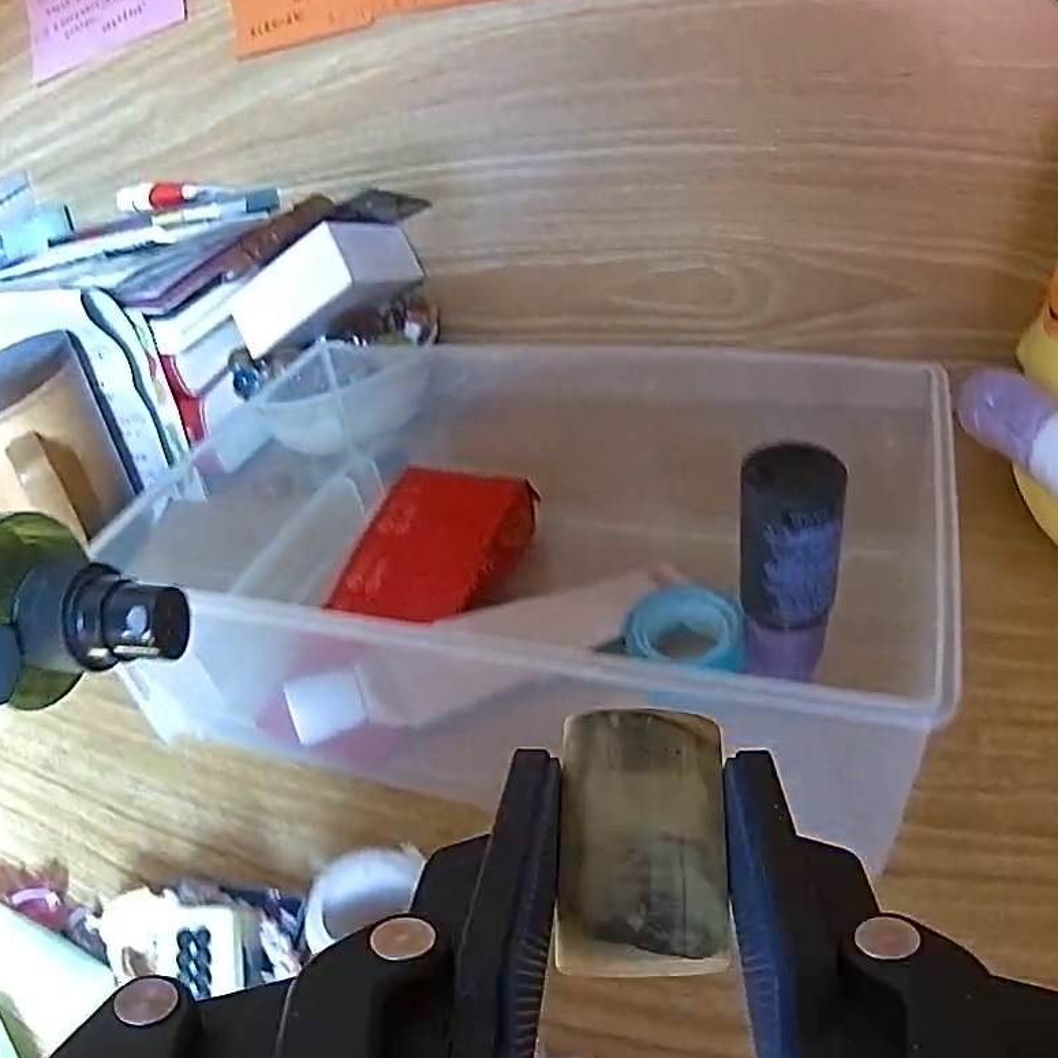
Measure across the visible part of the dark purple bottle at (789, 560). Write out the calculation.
Actual span ≈ 2.5 cm
Edge pixels: (740, 557), (839, 564)
Span in pixels = √((839 − 740)² + (564 − 557)²) = 99 px
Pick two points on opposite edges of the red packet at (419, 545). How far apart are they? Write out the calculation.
Actual span ≈ 6.5 cm
Edge pixels: (358, 538), (524, 557)
Span in pixels = √((524 − 358)² + (557 − 538)²) = 167 px
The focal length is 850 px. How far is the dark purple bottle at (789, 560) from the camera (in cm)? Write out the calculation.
Depth = focal length × actual span ÷ span in pixels = 850 × 2.5 ÷ 99 = 21.5 cm
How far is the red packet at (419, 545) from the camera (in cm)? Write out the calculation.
Depth = focal length × actual span ÷ span in pixels = 850 × 6.5 ÷ 167 = 33.1 cm
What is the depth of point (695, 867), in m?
0.108
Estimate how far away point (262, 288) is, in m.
0.363
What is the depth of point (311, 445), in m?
0.341
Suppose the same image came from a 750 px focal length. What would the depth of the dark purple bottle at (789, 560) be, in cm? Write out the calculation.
Depth = focal length × actual span ÷ span in pixels = 750 × 2.5 ÷ 99 = 18.9 cm
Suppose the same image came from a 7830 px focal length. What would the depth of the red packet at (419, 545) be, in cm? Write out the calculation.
Depth = focal length × actual span ÷ span in pixels = 7830 × 6.5 ÷ 167 = 304.8 cm
